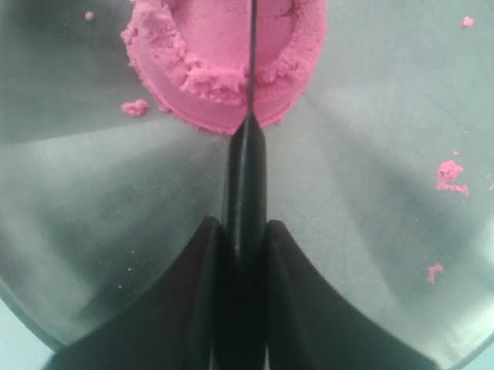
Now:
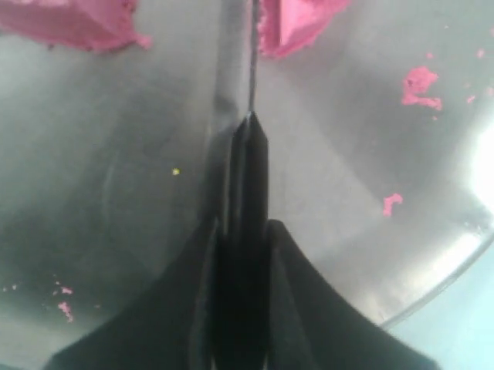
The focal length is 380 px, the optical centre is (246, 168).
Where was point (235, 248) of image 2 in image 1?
moved
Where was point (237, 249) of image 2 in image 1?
moved
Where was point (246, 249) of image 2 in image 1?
moved
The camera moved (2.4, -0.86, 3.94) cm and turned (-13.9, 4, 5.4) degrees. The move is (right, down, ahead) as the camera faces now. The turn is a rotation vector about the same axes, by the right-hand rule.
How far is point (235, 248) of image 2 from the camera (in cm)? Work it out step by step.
Same point in image 1: it moved, so can't triangulate
Depth ≈ 11.0 cm
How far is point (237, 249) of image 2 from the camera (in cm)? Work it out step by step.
Same point in image 1: it moved, so can't triangulate
Depth ≈ 11.0 cm
